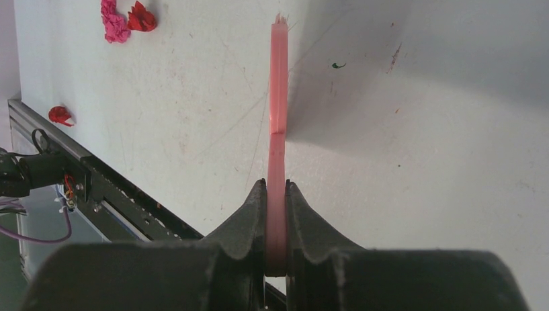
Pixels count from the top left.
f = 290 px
(1) Report the depth value at the spot at (481, 154). [m]
Solution: 0.20 m
(2) How much distance separates the camera from the spot at (207, 105), in m?
Solution: 0.34 m
(3) How far does the camera sit from the spot at (66, 46), in m?
Solution: 0.51 m
(4) camera to the spot at (254, 263) distance pls
[m]
Solution: 0.07 m
